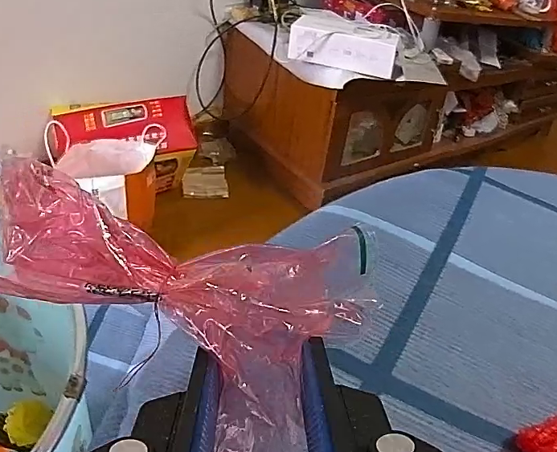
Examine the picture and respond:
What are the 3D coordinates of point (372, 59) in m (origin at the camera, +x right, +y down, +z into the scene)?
(0.208, -0.366, 1.035)

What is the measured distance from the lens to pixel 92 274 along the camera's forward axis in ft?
0.39

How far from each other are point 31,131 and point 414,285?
48.32 inches

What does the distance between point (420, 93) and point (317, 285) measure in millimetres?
1265

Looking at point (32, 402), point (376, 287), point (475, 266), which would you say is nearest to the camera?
point (376, 287)

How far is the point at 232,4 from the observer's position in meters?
1.34

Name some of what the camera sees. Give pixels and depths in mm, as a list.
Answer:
- blue checked bed (501, 283): 277 mm
- crumpled red plastic wrapper (180, 283): 125 mm

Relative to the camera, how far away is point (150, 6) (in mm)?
1209

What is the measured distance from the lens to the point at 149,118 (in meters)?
1.16

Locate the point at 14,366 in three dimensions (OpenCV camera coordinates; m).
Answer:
(-0.217, 0.116, 0.357)

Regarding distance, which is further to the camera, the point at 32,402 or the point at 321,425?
the point at 32,402

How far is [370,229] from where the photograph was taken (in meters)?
0.30

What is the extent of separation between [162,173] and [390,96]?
0.60 metres

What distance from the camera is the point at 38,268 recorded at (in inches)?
4.61

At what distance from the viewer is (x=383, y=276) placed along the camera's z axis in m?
0.27

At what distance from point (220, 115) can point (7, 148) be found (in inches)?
25.84

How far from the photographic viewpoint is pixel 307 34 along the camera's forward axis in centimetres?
104.5
